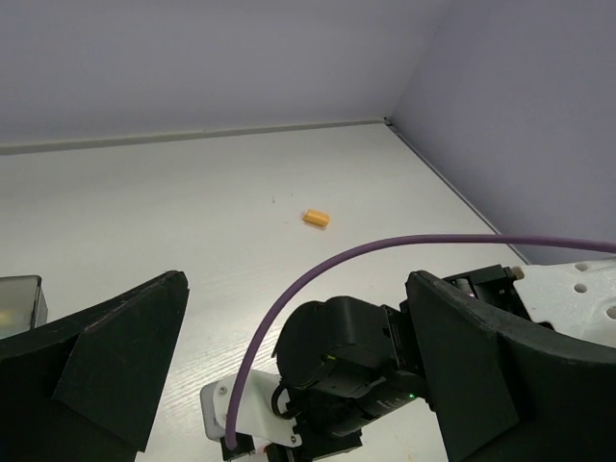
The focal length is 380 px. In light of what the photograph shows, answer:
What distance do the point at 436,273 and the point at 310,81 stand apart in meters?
0.488

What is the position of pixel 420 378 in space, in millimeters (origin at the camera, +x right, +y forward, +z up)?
(73, 249, -95)

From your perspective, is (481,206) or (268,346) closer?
(268,346)

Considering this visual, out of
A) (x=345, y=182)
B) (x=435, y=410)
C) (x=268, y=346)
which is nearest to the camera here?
(x=435, y=410)

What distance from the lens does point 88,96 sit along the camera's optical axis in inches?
23.75

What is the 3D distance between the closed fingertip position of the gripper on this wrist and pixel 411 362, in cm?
14.2

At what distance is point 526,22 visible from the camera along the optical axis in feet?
2.434

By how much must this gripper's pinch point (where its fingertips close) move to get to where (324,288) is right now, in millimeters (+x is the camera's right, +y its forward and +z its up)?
(27, 430, -63)

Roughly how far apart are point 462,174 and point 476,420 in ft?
3.048

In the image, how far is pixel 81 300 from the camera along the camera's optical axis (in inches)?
17.61

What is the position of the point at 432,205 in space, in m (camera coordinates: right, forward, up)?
(0.267, 0.826, 0.068)

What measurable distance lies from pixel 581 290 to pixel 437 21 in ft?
2.767

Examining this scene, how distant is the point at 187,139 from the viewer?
0.725m

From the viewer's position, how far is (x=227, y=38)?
2.143 feet

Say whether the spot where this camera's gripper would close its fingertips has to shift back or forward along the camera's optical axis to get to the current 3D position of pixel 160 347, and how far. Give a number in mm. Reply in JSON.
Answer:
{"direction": "back", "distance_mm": 24}

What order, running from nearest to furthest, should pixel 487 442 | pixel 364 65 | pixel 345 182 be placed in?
1. pixel 487 442
2. pixel 345 182
3. pixel 364 65

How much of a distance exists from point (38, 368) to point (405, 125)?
107.3cm

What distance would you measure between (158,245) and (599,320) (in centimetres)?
49.8

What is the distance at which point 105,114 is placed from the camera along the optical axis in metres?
0.640

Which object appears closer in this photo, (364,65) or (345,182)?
(345,182)

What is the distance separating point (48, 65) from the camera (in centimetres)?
54.4

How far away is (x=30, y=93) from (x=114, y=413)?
64.5cm

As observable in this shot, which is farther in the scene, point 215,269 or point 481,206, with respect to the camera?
point 481,206

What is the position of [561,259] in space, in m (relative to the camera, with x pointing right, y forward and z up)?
(0.529, 0.786, -0.048)

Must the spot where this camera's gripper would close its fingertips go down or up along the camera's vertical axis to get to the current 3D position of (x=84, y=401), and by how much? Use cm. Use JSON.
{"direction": "down", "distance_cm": 2.2}

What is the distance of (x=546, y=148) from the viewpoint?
30.11 inches

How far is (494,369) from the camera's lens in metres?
0.081
